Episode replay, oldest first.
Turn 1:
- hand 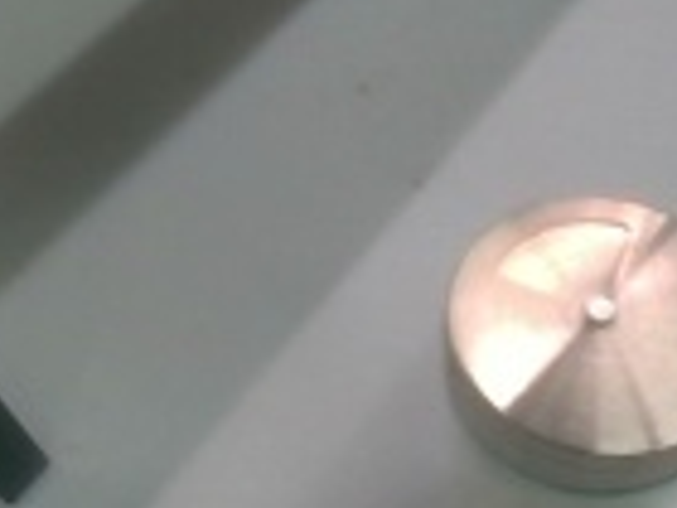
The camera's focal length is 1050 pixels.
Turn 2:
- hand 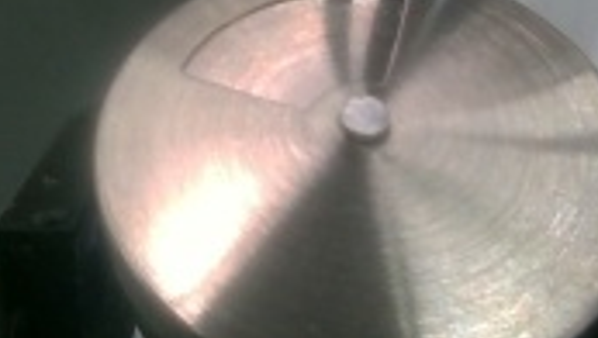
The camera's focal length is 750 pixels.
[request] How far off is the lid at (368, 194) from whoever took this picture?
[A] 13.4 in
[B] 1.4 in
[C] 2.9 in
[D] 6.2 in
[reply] [C] 2.9 in
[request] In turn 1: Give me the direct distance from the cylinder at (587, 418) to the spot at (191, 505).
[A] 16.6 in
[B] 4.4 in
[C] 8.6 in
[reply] [B] 4.4 in
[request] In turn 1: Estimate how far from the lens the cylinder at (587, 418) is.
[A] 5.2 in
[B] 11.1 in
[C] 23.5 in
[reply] [A] 5.2 in
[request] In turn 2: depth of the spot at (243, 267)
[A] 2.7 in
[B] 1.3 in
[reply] [A] 2.7 in
